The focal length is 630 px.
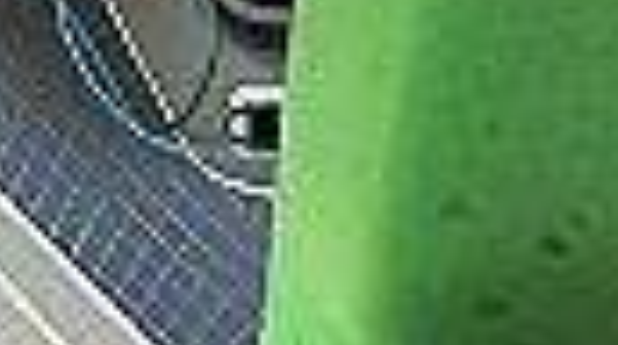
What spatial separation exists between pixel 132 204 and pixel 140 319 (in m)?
0.214

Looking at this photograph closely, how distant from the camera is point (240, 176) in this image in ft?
1.626

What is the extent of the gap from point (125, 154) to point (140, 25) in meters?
0.527

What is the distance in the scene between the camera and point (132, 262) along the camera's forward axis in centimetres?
107.1

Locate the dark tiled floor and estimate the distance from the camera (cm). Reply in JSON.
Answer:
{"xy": [111, 226], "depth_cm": 106.7}

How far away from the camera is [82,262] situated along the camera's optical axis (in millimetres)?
1127

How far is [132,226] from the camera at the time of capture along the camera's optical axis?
3.429ft

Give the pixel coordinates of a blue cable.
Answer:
[132, 32]

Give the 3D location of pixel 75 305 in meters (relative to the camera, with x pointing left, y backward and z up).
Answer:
(0.392, -1.095, -0.222)

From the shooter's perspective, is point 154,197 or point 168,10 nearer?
point 168,10

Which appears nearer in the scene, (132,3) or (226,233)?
(132,3)

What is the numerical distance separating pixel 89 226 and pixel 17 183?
0.168m

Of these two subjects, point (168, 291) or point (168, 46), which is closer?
point (168, 46)

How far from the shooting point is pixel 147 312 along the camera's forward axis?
3.593 feet

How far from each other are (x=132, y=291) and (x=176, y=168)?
257 mm

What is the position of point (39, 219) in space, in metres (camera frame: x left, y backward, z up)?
(0.477, -1.144, -0.081)

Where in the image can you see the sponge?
(614, 104)

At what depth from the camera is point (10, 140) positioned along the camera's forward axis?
3.654ft

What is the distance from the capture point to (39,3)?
38.68 inches

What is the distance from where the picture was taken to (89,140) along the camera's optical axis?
1.029 metres
